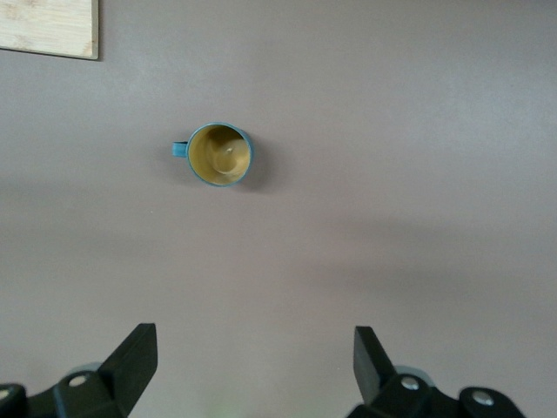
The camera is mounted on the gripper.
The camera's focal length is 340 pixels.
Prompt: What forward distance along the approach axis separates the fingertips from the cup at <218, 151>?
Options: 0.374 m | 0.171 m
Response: 0.374 m

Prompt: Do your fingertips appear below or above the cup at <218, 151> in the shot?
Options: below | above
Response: below

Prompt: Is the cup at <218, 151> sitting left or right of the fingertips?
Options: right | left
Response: left

